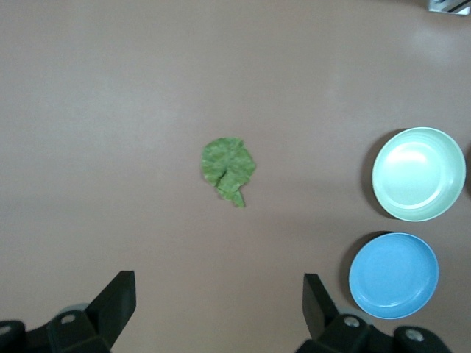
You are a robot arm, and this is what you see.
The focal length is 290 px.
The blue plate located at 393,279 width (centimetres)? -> 19.7 centimetres
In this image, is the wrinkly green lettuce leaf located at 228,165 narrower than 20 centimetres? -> yes
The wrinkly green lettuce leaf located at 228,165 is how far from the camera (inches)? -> 23.3 inches
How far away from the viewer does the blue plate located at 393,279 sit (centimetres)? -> 63.1 centimetres
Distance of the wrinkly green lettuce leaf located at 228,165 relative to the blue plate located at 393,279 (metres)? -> 0.447 metres
